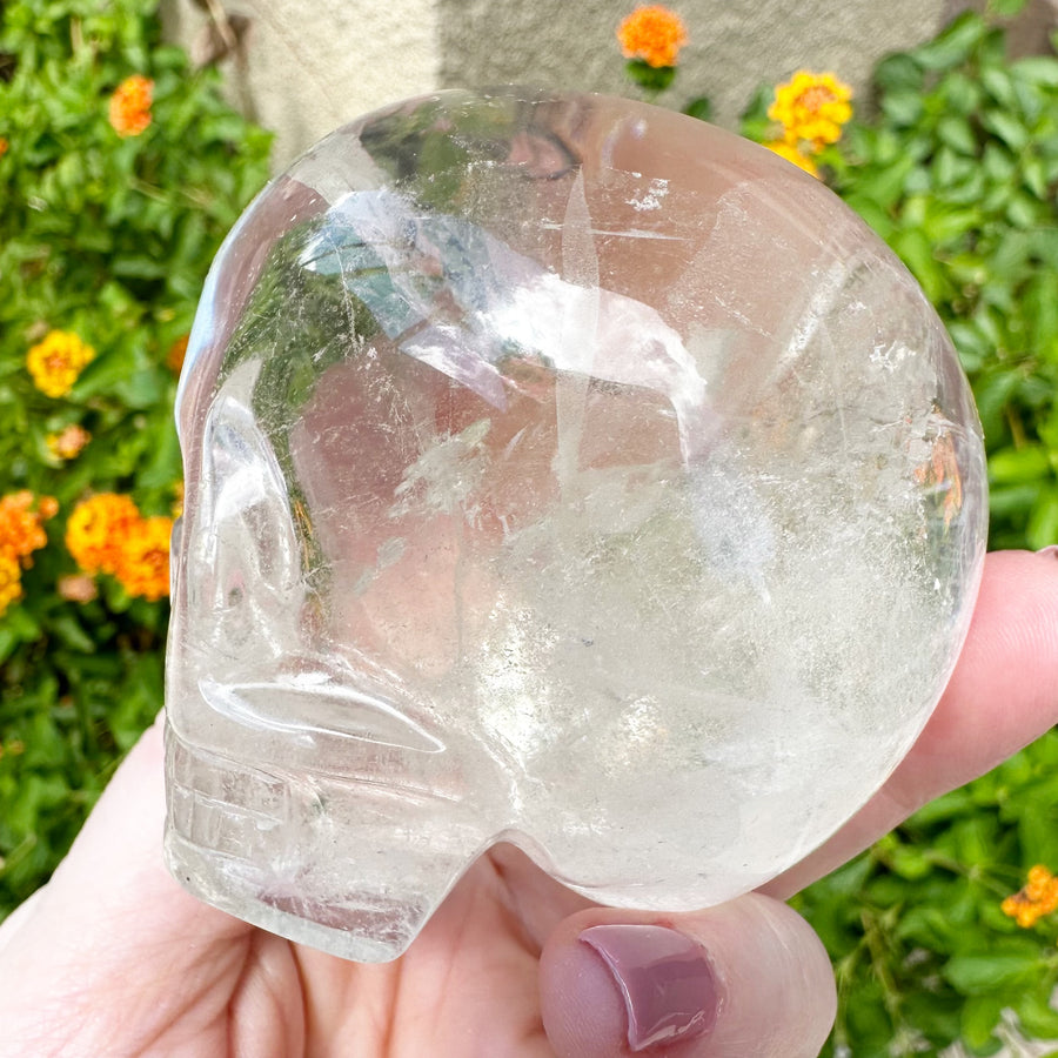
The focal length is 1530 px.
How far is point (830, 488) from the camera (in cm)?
13.4
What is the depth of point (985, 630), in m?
0.169
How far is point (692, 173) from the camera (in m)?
0.140
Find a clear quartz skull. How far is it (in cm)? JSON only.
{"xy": [554, 517], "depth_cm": 13.3}
